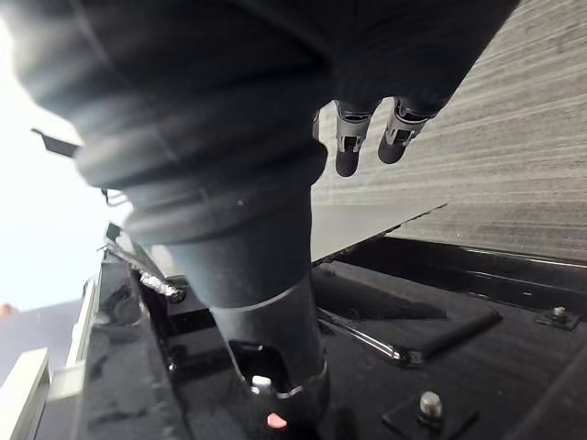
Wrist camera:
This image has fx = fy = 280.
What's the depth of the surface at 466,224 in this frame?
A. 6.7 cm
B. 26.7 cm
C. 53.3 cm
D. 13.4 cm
C.

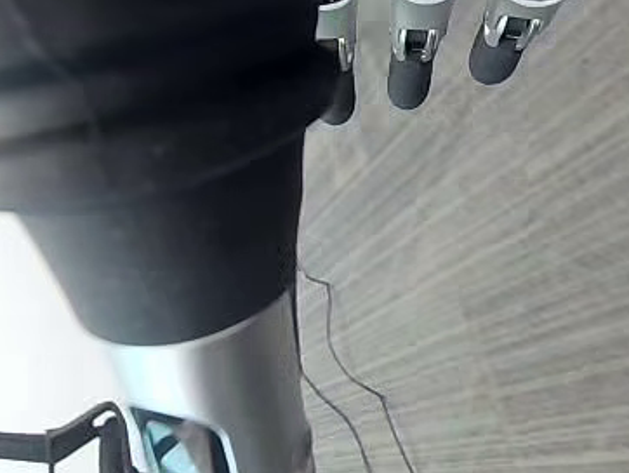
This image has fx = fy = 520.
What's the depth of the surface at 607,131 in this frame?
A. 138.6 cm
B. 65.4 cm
B.

